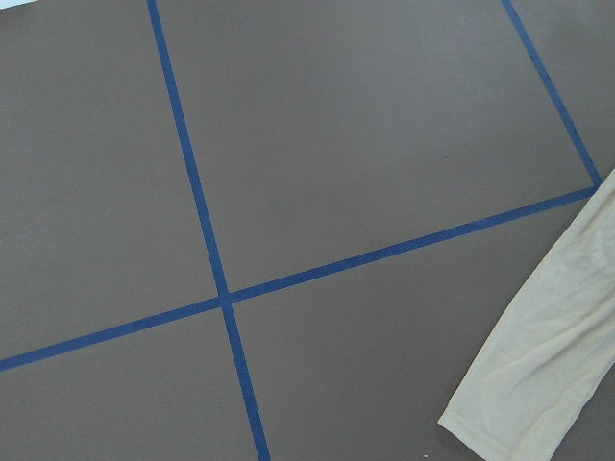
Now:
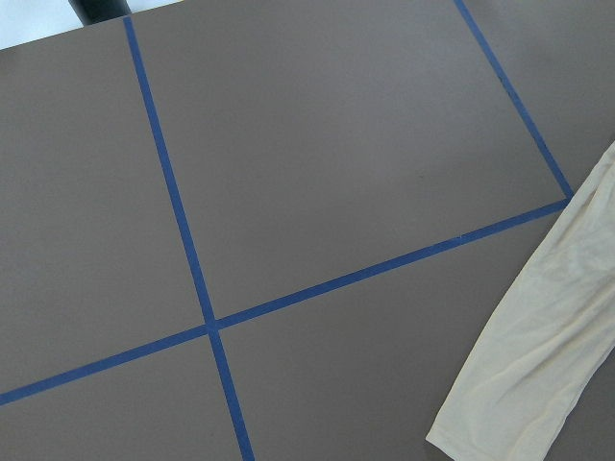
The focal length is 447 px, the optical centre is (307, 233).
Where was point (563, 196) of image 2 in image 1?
[591, 183]
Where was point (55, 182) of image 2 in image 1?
[68, 146]
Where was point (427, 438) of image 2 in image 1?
[439, 422]
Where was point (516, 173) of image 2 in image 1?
[544, 157]
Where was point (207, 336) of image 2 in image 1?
[220, 309]
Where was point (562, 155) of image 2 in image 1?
[592, 140]
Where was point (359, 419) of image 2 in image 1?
[372, 399]
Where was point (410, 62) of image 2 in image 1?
[439, 37]
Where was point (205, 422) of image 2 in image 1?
[215, 395]
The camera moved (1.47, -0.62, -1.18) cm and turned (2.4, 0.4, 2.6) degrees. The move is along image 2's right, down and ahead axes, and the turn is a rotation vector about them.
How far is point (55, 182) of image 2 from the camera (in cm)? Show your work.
Same point in image 1: (68, 146)
Lens distortion: small
Without the rotation = (68, 146) rotated by (-2.4, -0.4, -2.6) degrees = (62, 176)
Shift in x = 62 - 55 = 7 px, too small to triangulate
Depth: about 47.7 cm
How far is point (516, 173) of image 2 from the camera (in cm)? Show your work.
Same point in image 1: (544, 157)
Lens distortion: small
Without the rotation = (544, 157) rotated by (-2.4, -0.4, -2.6) degrees = (535, 166)
Shift in x = 535 - 516 = 19 px
Pixels from centre = 535 - 307 = 228 px
Depth = (focal length * move right - pixels from centre * move ahead) / shift = (447 * 1.47 - 228 * (-1.18)) / 19 = (657.09 - (-269.04)) / 19 = 926.13 / 19 = 48.7 cm
